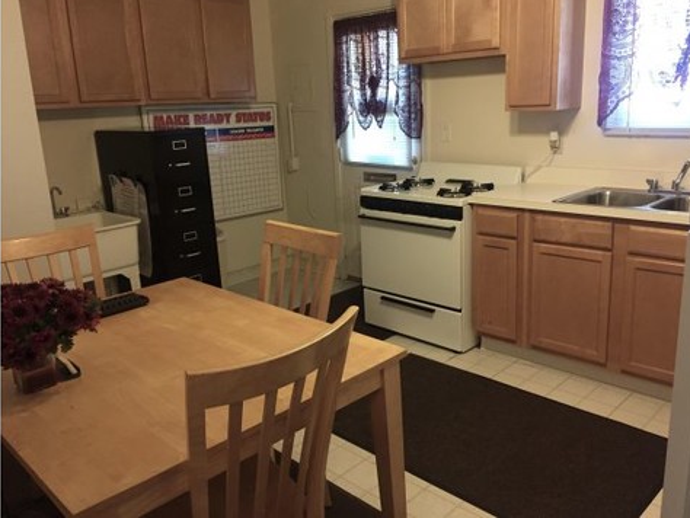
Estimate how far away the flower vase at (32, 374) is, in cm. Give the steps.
Edge pixels: (15, 384), (56, 368)
Real span ≈ 10.5 cm
Apparent span = √((56 - 15)² + (384 - 368)²) = 44 px
Focal length ≈ 600 px
Distance = focal length × real span / apparent span = 600 × 10.5 / 44 = 143.2 cm
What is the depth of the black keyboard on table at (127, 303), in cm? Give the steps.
Edge pixels: (99, 310), (148, 297)
Real span ≈ 16.8 cm
Apparent span = √((148 - 99)² + (310 - 297)²) = 51 px
Distance = focal length × real span / apparent span = 600 × 16.8 / 51 = 197.6 cm
